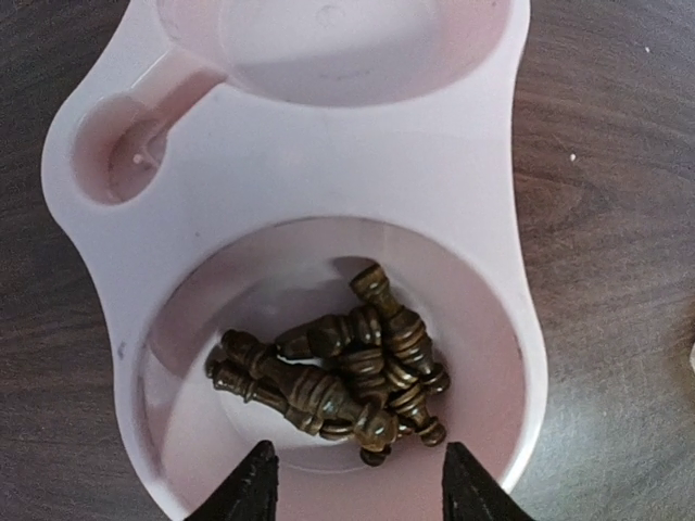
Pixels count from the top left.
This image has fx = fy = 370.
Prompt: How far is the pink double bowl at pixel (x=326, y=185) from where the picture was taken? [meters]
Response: It's roughly 0.091 meters from the lens.

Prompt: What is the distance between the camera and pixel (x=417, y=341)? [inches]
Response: 5.1 inches, roughly.

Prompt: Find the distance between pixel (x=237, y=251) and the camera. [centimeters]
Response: 9.8 centimeters or so.

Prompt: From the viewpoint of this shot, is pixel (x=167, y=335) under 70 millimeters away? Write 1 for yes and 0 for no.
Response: 0

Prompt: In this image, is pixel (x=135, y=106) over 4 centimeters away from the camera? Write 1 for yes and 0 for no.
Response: 1

